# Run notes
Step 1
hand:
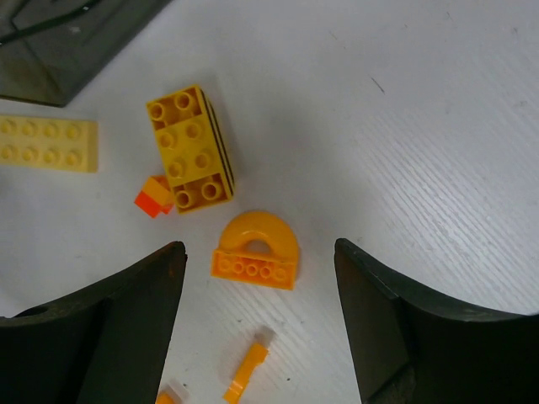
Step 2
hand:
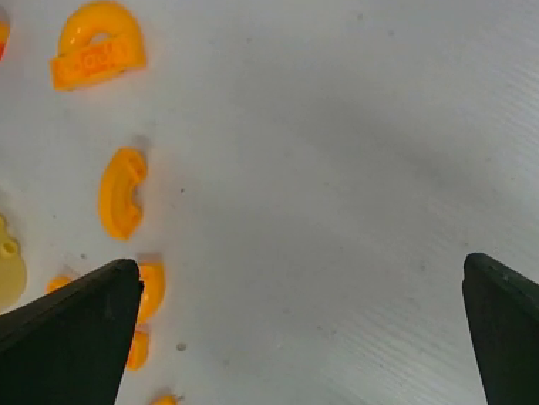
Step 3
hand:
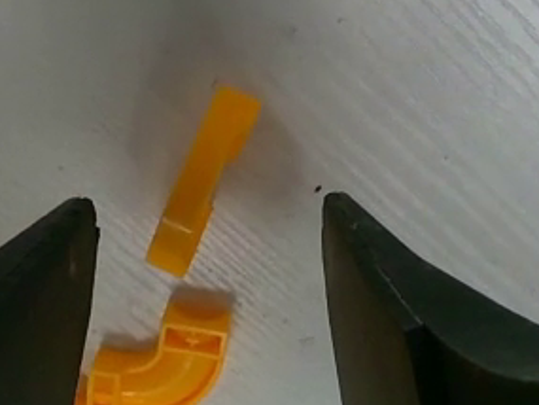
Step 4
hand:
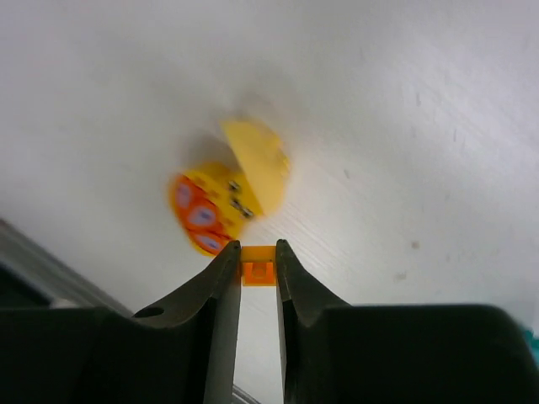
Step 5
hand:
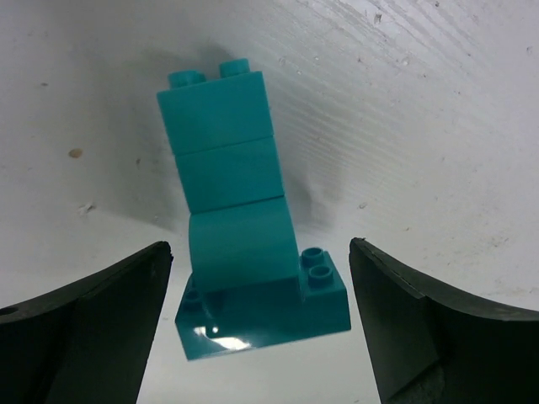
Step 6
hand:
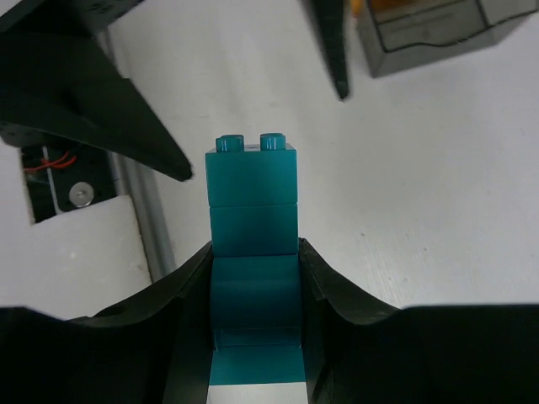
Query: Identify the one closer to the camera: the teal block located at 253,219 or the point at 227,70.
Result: the teal block located at 253,219
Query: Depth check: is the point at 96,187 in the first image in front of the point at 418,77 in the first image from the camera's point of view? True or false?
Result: false
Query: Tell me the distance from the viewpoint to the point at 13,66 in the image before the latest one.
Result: around 113 mm
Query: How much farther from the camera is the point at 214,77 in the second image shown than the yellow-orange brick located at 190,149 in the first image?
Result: 85 mm
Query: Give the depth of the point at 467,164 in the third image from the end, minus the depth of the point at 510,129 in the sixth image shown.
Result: -161 mm
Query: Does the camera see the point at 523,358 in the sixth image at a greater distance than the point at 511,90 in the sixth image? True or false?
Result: false
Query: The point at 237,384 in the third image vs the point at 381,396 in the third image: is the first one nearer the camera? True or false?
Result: false
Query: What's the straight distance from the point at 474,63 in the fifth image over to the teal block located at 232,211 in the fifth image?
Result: around 113 mm
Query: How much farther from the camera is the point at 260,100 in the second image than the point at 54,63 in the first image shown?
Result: 83 mm
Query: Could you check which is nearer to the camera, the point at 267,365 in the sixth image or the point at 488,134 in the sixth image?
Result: the point at 267,365 in the sixth image
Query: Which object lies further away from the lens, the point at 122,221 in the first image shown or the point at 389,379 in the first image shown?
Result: the point at 122,221 in the first image shown
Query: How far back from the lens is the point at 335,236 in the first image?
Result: around 184 mm
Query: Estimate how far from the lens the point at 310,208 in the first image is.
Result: around 185 mm
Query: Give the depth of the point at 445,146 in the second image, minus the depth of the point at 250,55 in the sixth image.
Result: -184 mm
